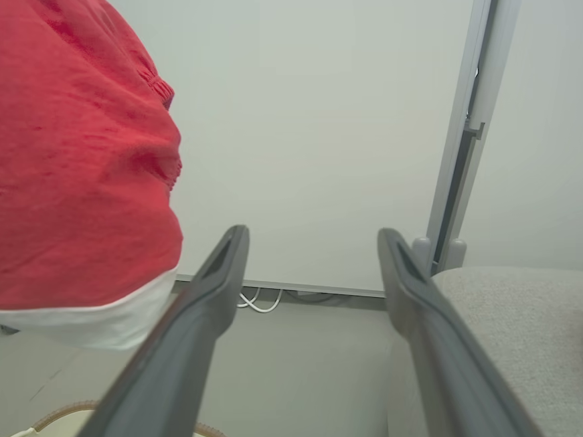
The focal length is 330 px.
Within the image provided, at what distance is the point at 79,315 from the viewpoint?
0.435 feet

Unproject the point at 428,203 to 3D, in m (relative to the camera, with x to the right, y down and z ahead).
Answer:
(0.298, -0.034, 0.692)

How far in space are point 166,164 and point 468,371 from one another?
150 mm

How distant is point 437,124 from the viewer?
2.040ft

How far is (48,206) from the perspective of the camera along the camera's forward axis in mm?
121

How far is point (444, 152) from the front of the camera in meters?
0.643

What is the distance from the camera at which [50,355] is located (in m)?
0.737

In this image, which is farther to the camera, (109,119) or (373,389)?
(373,389)

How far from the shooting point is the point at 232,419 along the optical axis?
0.602 m

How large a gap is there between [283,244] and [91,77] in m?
0.669

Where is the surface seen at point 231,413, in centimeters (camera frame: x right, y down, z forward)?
(-11.1, 36.3, 61.2)

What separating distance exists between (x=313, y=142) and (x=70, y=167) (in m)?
0.582

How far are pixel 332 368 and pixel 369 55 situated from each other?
2.087 ft

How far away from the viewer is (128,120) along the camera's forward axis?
0.478ft

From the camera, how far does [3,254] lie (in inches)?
4.67

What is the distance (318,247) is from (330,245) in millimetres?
29

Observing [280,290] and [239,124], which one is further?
[280,290]

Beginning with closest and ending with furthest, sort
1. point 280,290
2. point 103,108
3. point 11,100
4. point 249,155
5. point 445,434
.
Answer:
point 445,434 < point 11,100 < point 103,108 < point 249,155 < point 280,290

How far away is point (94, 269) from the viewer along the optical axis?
0.132m

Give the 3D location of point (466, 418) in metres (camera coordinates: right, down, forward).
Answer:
(0.030, 0.034, 0.053)

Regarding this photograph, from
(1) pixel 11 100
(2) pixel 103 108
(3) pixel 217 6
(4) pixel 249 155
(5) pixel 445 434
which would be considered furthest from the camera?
(4) pixel 249 155

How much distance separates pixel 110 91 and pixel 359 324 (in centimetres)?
77.9
